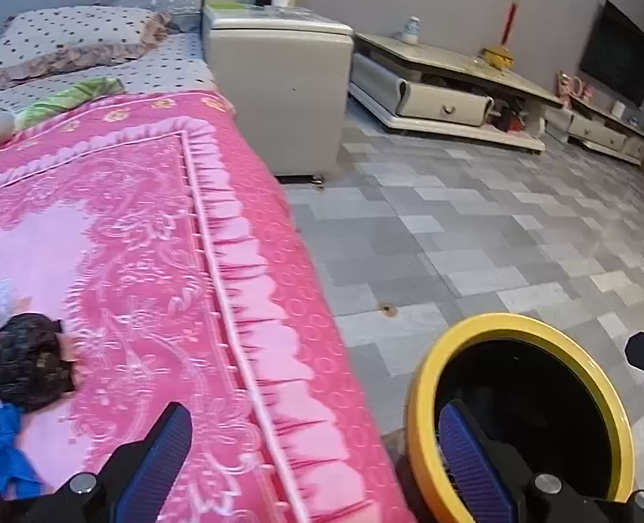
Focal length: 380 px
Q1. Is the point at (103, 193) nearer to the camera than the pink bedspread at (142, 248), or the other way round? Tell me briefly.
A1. The pink bedspread at (142, 248) sits closer.

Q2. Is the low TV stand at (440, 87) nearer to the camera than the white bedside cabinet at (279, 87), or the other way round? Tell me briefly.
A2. The white bedside cabinet sits closer.

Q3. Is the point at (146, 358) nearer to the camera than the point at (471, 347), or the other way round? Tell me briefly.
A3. The point at (146, 358) sits closer.

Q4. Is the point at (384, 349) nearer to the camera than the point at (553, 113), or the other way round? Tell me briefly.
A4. The point at (384, 349) sits closer.

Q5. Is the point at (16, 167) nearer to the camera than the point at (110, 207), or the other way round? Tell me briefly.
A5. The point at (110, 207) sits closer.

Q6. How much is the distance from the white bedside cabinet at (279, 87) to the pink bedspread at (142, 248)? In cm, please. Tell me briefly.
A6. About 97.3 centimetres.

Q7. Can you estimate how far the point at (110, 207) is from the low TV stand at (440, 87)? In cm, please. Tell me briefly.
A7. My estimate is 192.6 centimetres.

